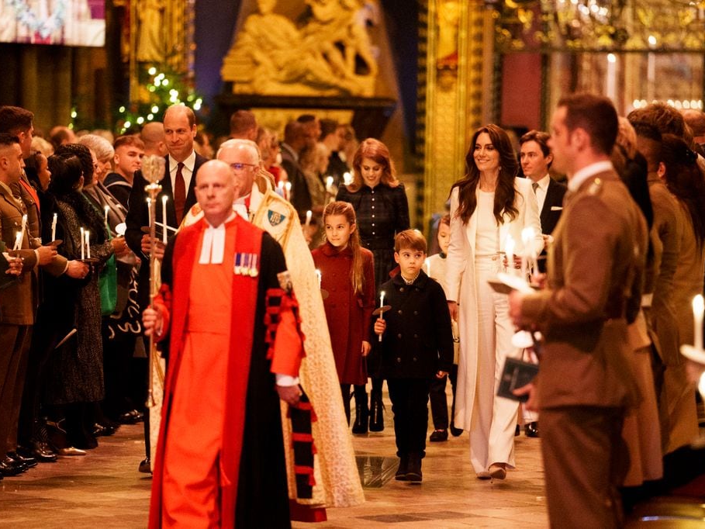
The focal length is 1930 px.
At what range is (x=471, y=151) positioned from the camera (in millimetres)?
11957

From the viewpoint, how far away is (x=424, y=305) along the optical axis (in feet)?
40.3

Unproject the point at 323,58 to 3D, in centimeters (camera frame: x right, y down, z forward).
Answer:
(-42, -302, 2831)

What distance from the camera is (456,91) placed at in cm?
2787

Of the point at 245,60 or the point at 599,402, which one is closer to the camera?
the point at 599,402

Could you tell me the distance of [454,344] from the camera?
42.9ft

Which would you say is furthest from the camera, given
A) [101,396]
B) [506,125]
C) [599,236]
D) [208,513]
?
[506,125]

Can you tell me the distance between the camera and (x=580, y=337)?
6806 millimetres

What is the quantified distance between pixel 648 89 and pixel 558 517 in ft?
103

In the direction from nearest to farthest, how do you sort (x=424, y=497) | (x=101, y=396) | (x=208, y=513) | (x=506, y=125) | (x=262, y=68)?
(x=208, y=513) < (x=424, y=497) < (x=101, y=396) < (x=262, y=68) < (x=506, y=125)

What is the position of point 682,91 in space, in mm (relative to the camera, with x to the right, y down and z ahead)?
(6375, -3352, 37292)

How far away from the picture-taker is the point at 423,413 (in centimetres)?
1192

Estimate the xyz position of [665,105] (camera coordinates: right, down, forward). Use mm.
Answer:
(1547, -789, 9547)

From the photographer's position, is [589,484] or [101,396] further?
[101,396]

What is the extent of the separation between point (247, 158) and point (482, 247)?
2633mm

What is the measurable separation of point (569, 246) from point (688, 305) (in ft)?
8.17

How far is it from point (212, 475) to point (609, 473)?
223cm

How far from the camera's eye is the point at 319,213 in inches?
734

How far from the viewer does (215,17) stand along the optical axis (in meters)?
28.5

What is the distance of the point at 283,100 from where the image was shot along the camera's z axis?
2806 cm

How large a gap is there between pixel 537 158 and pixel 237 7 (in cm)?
1664

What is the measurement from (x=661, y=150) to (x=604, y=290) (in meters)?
2.62

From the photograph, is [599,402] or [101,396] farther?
[101,396]
